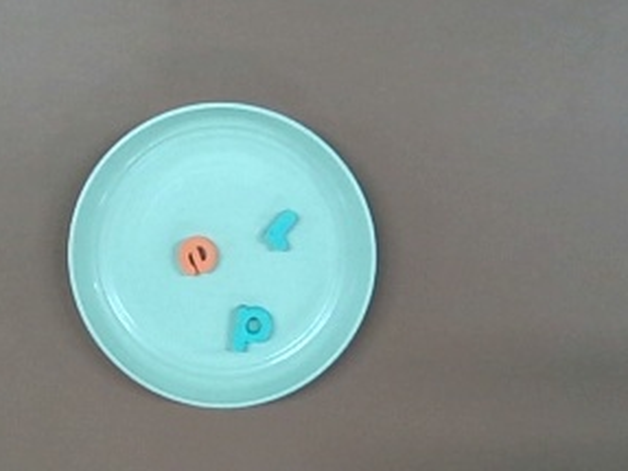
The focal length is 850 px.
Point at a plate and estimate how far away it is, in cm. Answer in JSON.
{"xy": [222, 231], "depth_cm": 56.4}
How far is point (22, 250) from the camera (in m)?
0.577
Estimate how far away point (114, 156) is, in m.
0.539
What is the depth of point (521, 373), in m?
0.579
